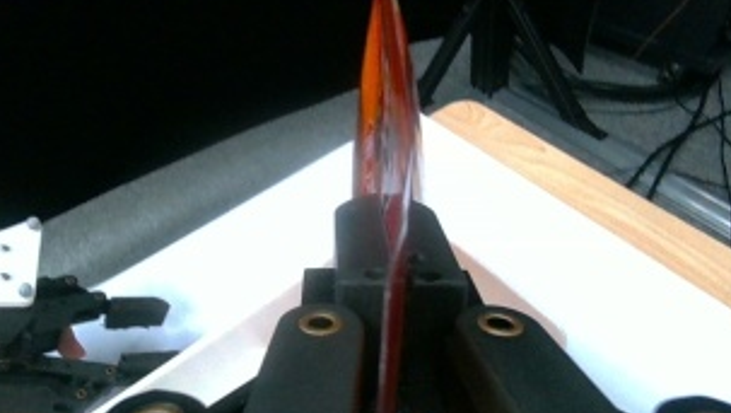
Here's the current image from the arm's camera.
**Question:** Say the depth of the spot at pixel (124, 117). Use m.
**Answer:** 1.20

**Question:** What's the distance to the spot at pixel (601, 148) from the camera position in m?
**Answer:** 1.39

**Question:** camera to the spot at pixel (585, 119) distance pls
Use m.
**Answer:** 1.43

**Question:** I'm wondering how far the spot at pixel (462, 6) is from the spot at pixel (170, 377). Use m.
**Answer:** 1.43

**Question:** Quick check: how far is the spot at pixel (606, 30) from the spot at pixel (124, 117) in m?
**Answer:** 1.33

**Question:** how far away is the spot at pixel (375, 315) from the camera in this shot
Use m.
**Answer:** 0.08

